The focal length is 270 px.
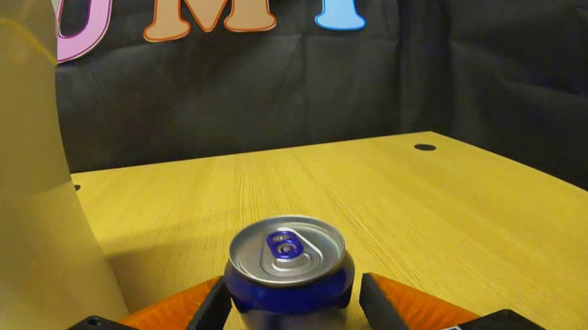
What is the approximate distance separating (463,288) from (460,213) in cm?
14.8

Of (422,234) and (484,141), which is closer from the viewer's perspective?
(422,234)

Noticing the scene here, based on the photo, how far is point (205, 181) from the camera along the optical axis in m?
0.455

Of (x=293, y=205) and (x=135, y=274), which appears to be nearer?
(x=135, y=274)

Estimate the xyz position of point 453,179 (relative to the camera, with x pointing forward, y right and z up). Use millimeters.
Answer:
(388, 275, -31)

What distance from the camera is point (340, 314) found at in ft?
0.368

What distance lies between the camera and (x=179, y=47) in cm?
51.4

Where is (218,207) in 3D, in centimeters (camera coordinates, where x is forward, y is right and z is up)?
(35.7, -10.8, -7.0)

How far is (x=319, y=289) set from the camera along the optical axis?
99 mm

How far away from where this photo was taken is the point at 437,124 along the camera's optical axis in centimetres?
71.1

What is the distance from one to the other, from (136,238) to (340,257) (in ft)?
0.940

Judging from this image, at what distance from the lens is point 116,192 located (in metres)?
0.413

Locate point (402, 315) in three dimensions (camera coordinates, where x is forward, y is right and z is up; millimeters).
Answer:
(88, 47, -75)

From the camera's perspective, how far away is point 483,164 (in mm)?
447

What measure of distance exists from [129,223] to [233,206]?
0.161 m

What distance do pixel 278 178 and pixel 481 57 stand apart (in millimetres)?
717

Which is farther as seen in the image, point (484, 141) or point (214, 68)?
point (484, 141)

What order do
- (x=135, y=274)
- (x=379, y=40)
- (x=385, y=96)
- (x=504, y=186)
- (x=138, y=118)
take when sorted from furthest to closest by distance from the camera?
1. (x=385, y=96)
2. (x=379, y=40)
3. (x=138, y=118)
4. (x=504, y=186)
5. (x=135, y=274)

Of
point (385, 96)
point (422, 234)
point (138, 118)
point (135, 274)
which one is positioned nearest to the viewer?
point (135, 274)

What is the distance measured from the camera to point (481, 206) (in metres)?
0.297

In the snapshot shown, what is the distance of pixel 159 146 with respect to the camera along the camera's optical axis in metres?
0.611

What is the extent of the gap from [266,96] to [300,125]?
0.460 feet

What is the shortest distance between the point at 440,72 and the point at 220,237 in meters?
0.747
